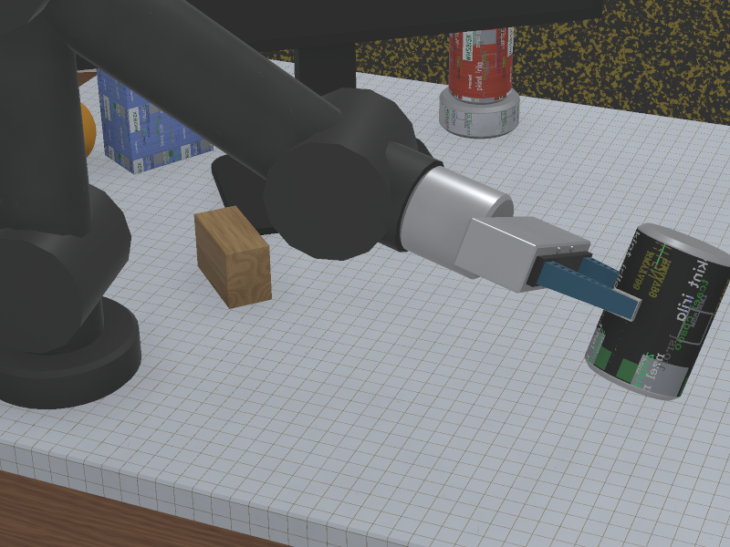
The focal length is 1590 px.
**Which one is less deep in the scene, the block at pixel <233, 256> or the can at pixel <664, 314>?**
can

**is the spot at <43, 166> behind the spot at <195, 2> depth-wise
Write 1 for yes and 0 for no.**
0

**Depth-wise, how much farther is the spot at <231, 250> than the spot at <65, 63>? Report lengths in meters. A rough figure will do. Digits only.**
0.2

**How far away from the viewer does the spot at <181, 428> sit? Report lengths in meters. A rough figure will do. Digits only.**
1.2

**Give me the depth of the spot at <341, 43>. Report lengths in meters. A rough figure will do. Digits only.**
1.5

**Tell me the distance between the camera and the spot at <234, 36>. Report lengths in meters. A rough figure will do. Digits only.**
1.2

